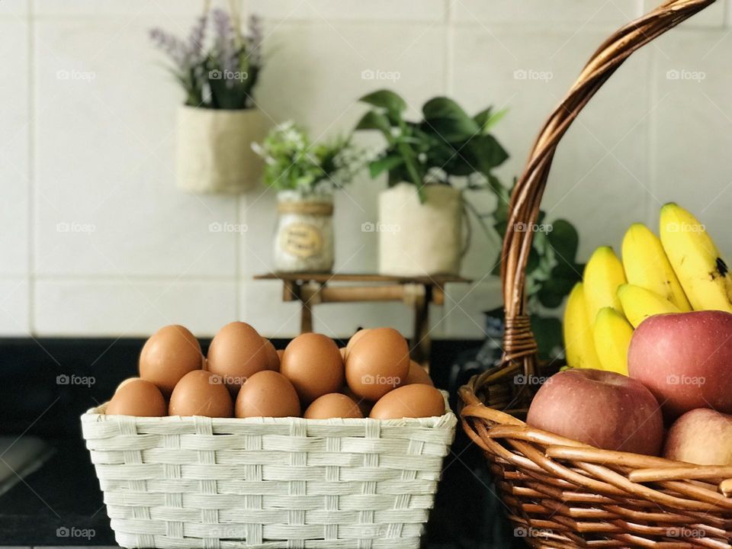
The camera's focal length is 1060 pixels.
Input: What depth does the camera see the yellow banana at [650, 266] at? (in centimeters) No need to be exact. Leave out the unit.
Output: 82
Input: Quick one: depth of the purple flower sprig at [215, 61]? (in centimeters) No need to be exact. Leave out the unit.
Output: 97
Input: please estimate depth for the hanging planter at [216, 104]
(in centimeters) No need to be exact. Leave out the unit.
Output: 97
